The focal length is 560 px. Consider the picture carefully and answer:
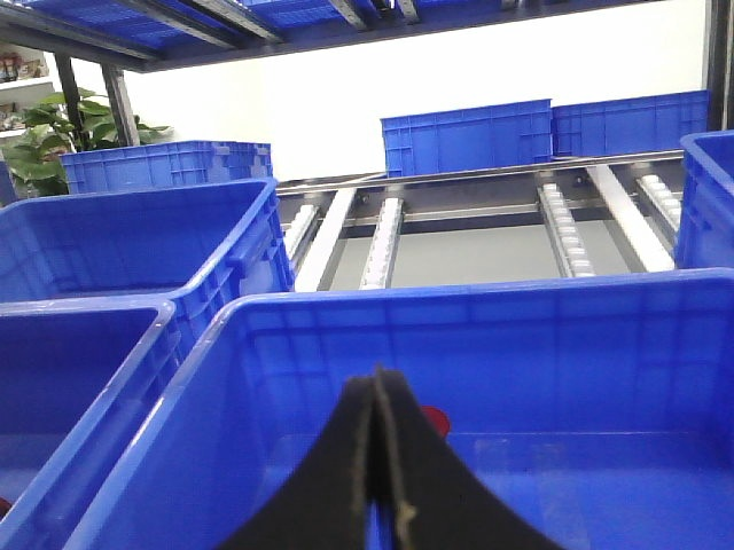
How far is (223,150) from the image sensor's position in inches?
67.97

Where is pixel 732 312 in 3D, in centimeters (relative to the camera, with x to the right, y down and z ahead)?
(28.6, 3.9, 44.2)

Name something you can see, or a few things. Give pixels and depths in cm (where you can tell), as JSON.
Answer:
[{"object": "receiving box", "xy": [459, 304], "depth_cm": 46.9}, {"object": "green potted plant", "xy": [52, 132]}]

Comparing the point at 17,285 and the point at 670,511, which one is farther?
the point at 17,285

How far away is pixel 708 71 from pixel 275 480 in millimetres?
1775

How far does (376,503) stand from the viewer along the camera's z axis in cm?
9.8

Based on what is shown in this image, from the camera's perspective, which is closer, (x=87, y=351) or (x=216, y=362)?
(x=216, y=362)

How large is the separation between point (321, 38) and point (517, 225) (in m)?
1.30

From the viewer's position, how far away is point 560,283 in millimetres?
455

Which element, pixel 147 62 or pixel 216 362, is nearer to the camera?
pixel 216 362

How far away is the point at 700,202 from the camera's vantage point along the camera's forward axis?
0.64 metres

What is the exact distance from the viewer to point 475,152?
1.49 meters

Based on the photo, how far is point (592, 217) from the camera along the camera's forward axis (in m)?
1.01

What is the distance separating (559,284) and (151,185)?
141.4cm

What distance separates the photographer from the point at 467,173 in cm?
114.6

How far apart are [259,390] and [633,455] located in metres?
0.34

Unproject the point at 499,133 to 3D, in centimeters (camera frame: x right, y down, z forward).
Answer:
(35.3, -33.4, 147.1)

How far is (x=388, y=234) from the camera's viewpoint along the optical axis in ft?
3.31
